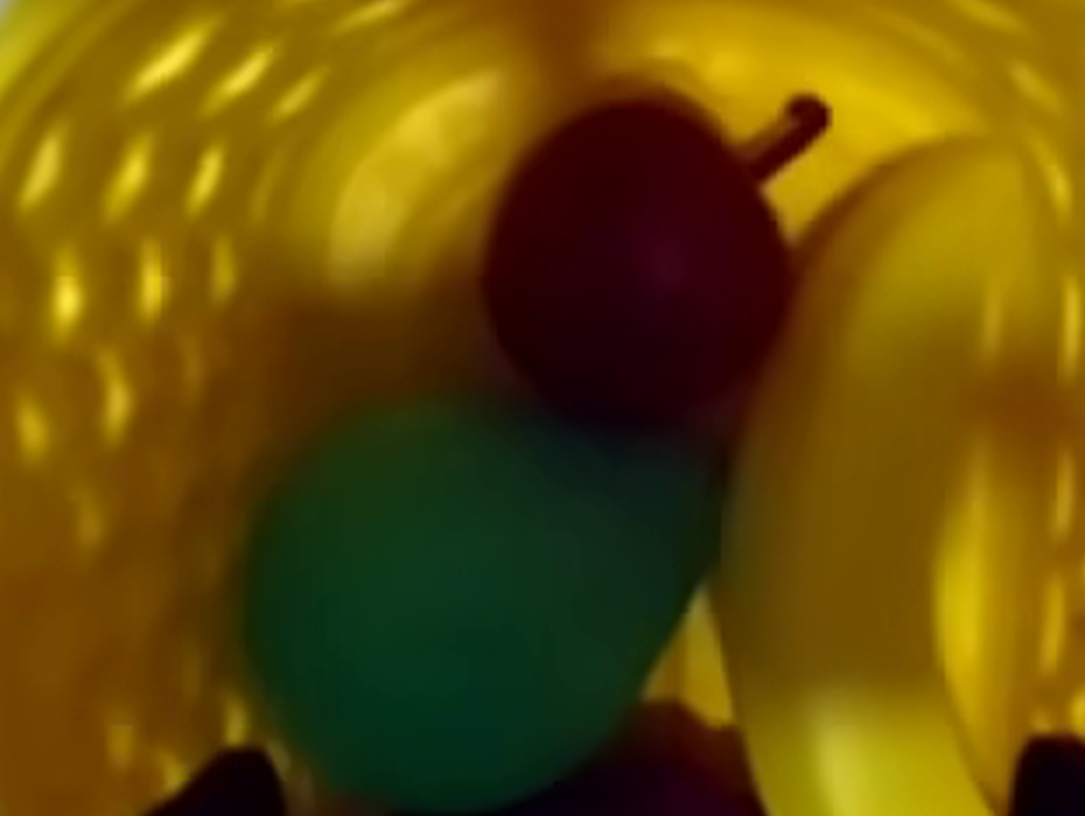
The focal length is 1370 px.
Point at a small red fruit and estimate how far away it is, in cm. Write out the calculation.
Location: (628, 260)
Edges: (607, 418), (674, 99)
Apparent span = √((674 - 607)² + (418 - 99)²) = 326 px
Actual span ≈ 4.6 cm
Distance = focal length × actual span / apparent span = 1370 × 4.6 / 326 = 19.3 cm
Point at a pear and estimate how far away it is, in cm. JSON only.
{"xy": [449, 600], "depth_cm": 17.9}
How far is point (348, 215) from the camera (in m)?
0.211
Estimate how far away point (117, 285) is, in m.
0.152
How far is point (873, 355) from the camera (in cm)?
20.6
